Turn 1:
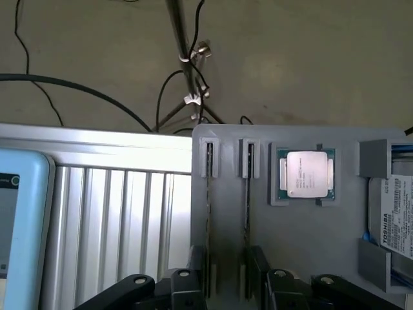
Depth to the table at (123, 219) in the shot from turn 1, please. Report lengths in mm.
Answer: 252mm.
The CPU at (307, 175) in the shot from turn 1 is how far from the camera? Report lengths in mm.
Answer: Estimated at 230mm.
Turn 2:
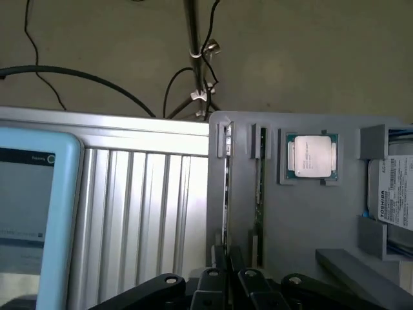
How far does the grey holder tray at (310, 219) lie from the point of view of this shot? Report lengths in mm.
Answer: That's 267mm.
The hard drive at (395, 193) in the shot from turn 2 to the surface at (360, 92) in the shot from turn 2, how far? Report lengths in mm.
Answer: Somewhere around 1118mm.
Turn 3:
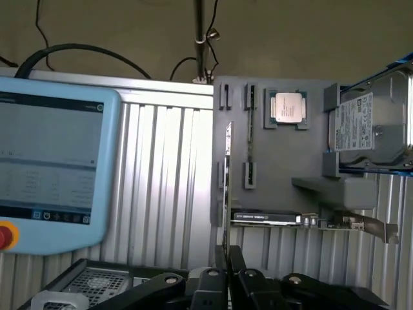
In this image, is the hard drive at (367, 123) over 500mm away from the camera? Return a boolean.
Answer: False
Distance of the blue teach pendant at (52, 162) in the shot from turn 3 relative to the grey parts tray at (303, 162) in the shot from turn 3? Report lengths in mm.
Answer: Close to 348mm.
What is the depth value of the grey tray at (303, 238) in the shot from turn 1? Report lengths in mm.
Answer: Depth: 242mm.
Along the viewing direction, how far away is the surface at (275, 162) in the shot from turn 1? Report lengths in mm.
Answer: 233mm from the camera.
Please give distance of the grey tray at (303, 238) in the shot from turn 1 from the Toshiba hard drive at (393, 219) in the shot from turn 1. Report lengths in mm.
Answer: Around 76mm, point to point.
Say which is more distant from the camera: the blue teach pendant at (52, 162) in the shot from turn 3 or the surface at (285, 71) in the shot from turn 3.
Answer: The farther one is the surface at (285, 71) in the shot from turn 3.
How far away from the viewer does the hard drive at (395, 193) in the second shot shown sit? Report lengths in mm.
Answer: 223mm from the camera.
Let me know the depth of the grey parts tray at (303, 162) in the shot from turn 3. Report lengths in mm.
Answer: It's 368mm away.
